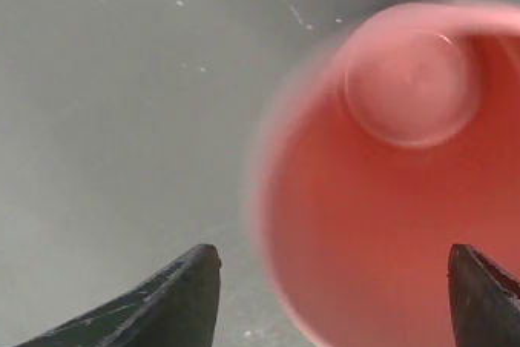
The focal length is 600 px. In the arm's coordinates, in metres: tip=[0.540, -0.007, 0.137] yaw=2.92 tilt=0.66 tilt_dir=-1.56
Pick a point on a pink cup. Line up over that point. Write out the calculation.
Pink cup: pixel (473, 123)
Going straight down, the gripper lands at: (371, 184)
Gap right in the picture ~ 0.037 m
Gap up in the picture ~ 0.019 m
Picture right, in the arm's axes = (cos(yaw), sin(yaw)) = (cos(2.92), sin(2.92)) = (-0.976, 0.220)
Picture up, in the arm's axes = (-sin(yaw), cos(yaw)) = (-0.220, -0.976)
Move = gap right * picture right + gap up * picture up = 0.037 * (-0.976, 0.220) + 0.019 * (-0.220, -0.976) = (-0.040, -0.010) m
Goal = tip + move = (0.540, -0.007) + (-0.040, -0.010) = (0.500, -0.017) m
Distance to move = sqrt((-0.040)**2 + (-0.010)**2) = 0.041 m
Lined up already (within 0.02 m)? 0.041 >= 0.02, so no
